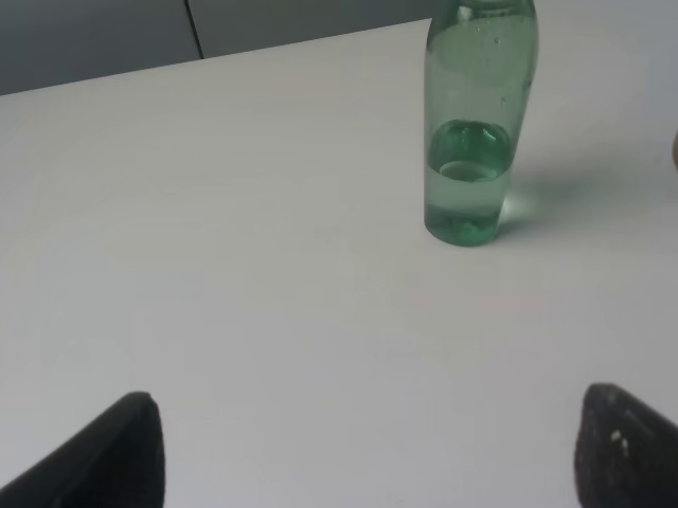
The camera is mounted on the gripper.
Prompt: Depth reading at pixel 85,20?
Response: 69.5 cm

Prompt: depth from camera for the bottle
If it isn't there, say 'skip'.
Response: 40.2 cm

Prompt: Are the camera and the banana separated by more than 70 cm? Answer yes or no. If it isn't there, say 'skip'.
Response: skip

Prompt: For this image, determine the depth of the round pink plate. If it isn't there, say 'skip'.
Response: skip

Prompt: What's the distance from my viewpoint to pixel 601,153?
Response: 54.1 cm

